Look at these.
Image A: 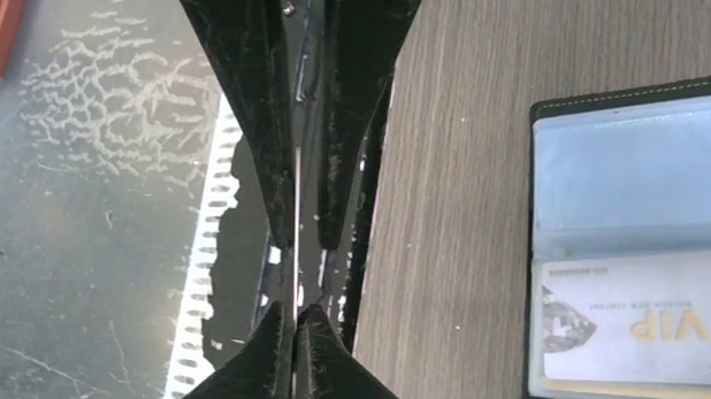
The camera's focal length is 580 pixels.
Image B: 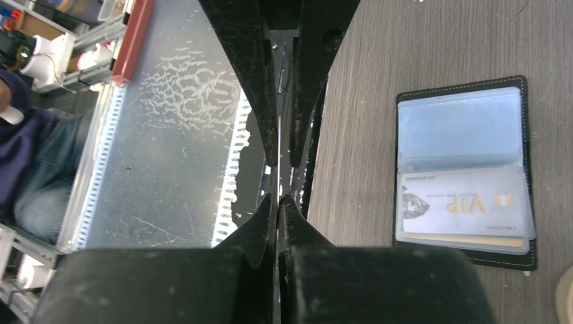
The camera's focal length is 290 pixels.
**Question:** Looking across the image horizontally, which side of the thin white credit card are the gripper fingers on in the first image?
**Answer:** left

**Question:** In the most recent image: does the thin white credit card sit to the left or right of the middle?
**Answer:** right

